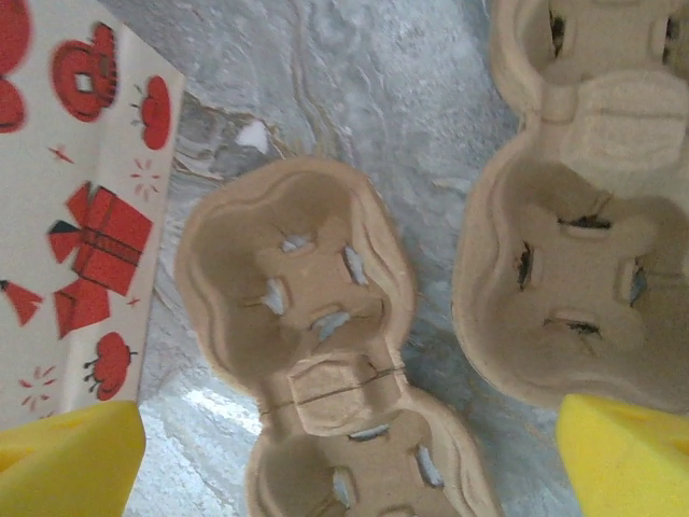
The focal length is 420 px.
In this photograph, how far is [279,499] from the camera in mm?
190

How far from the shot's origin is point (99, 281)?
0.706 ft

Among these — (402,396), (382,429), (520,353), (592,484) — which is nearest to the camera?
(592,484)

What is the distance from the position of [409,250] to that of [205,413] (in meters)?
0.15

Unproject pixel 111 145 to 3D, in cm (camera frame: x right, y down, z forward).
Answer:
(-12.0, -5.8, 21.4)

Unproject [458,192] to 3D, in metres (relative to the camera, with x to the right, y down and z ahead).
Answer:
(0.059, -0.035, 0.221)

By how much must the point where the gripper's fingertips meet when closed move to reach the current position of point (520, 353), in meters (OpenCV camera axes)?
(0.064, 0.000, 0.064)

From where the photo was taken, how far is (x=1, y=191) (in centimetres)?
16.1

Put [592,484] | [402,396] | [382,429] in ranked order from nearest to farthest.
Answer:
[592,484], [402,396], [382,429]

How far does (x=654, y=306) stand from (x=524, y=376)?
0.07m

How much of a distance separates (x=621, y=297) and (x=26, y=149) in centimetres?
25.3

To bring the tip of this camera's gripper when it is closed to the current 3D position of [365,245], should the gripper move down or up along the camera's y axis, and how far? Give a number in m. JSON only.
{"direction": "up", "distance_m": 0.042}

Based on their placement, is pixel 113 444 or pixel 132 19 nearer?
pixel 113 444

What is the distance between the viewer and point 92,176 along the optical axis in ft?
0.67

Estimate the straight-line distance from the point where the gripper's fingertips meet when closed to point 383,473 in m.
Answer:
0.14

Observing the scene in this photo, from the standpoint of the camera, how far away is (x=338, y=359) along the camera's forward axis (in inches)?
7.35

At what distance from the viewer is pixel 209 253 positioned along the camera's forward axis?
0.696 ft

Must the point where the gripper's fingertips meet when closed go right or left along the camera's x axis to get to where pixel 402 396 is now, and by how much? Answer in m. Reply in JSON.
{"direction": "right", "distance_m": 0.023}

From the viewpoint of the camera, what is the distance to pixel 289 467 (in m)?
0.20

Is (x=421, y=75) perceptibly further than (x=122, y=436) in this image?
Yes

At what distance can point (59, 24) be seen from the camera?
0.18m

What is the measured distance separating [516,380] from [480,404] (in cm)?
7.3

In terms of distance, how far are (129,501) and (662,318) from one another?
0.30 m

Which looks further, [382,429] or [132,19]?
[132,19]

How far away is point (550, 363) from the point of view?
0.15 metres

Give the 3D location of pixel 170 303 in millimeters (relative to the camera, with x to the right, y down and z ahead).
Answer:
(-107, 27, 255)

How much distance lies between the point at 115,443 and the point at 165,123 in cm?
21.7
